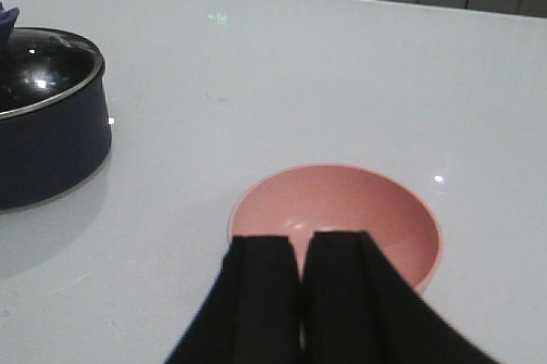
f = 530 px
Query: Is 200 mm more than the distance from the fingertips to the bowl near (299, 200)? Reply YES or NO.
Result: NO
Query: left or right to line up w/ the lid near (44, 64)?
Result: left
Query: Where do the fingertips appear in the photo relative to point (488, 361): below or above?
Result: above
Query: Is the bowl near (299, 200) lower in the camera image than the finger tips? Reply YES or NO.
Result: NO
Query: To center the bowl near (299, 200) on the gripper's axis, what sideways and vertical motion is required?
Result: 4 mm right / 119 mm down
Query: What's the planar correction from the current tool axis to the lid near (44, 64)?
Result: 206 mm left / 36 mm down
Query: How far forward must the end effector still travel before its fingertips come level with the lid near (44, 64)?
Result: 333 mm
